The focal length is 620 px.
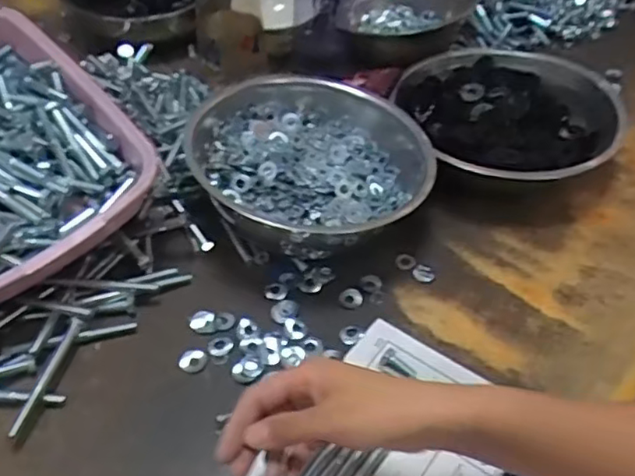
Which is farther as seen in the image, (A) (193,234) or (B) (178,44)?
(B) (178,44)

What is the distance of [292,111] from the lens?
0.72 metres

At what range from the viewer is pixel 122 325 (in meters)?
0.57

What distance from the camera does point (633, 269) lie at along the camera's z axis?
0.64m

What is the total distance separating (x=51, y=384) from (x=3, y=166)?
0.669 feet

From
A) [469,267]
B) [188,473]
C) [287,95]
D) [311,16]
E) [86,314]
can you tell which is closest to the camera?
[188,473]

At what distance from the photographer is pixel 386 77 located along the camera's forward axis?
77.8 centimetres

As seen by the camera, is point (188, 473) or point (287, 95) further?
point (287, 95)

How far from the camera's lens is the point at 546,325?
592mm

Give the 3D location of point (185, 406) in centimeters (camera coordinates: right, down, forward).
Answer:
(-11.3, 14.4, 52.7)

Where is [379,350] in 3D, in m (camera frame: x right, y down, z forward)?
(0.056, 0.101, 0.559)

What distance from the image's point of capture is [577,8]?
39.30 inches

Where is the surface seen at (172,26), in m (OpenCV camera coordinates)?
(-0.209, -0.305, 0.892)

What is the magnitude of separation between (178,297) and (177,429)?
13.8 cm

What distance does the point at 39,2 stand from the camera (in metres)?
1.00

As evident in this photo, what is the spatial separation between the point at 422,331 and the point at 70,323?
321mm

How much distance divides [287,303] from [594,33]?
73.6 centimetres

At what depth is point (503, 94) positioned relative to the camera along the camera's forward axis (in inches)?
31.12

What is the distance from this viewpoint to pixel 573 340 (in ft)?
1.89

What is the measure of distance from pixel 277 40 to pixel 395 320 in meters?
0.46

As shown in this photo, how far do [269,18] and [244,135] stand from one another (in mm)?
310

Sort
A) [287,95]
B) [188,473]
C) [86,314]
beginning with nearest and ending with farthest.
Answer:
[188,473] < [86,314] < [287,95]

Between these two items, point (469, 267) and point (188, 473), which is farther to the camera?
point (469, 267)
